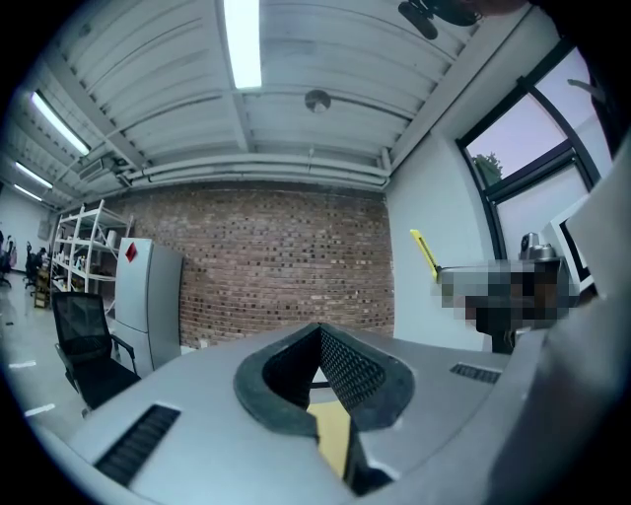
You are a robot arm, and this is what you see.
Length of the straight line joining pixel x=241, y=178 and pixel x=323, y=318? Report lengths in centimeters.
194.6cm
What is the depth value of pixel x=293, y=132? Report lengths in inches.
55.4in
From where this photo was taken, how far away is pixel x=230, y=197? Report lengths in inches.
64.2in
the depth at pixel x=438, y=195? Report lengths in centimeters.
108.4cm
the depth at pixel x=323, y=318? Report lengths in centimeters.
152.3cm
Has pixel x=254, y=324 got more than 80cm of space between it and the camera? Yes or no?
Yes
